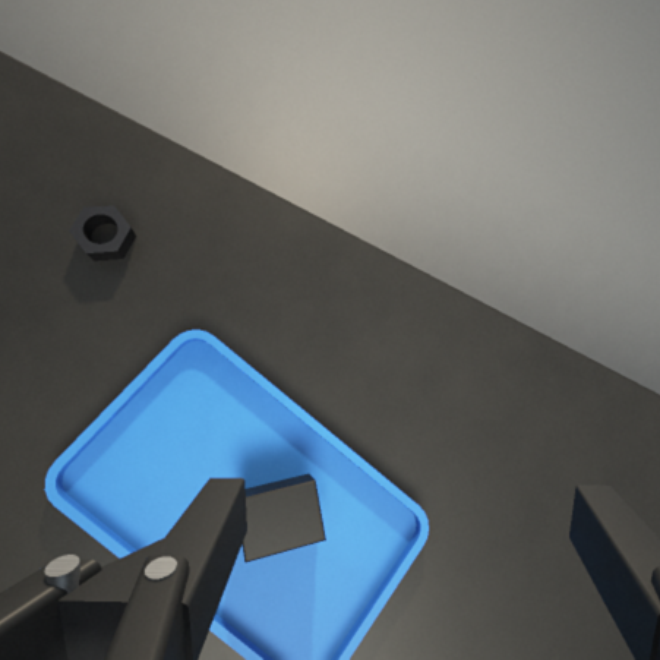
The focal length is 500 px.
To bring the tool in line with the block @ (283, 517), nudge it left.
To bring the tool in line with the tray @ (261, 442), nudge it left.
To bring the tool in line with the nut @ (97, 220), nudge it left.
